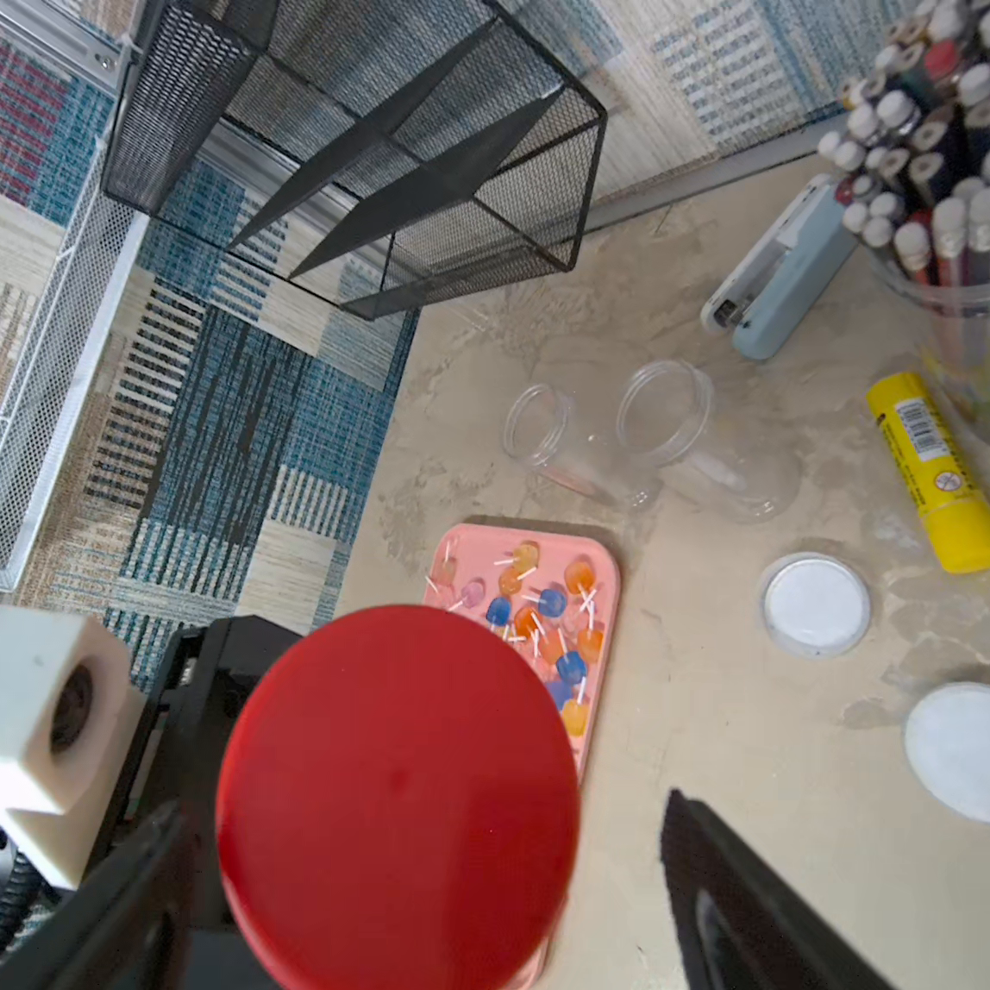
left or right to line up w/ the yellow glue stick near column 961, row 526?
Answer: Right
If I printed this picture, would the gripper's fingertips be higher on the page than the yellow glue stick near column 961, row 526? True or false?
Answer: False
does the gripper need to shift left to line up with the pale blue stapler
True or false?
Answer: False
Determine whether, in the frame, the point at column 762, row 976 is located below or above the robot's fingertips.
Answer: Below
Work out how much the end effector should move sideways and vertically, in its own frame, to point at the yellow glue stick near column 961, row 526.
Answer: Right 24 cm, then down 4 cm
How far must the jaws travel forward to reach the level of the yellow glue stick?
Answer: 18 cm
